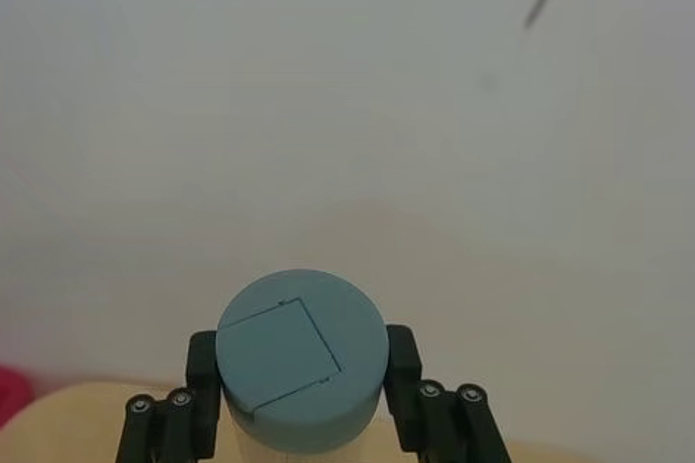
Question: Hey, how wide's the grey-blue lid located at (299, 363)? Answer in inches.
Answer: To fit around the grey-blue lid located at (299, 363), the fingers should spread 1.9 inches.

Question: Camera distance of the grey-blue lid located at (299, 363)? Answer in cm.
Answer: The camera sees the grey-blue lid located at (299, 363) at a depth of 15.9 centimeters.

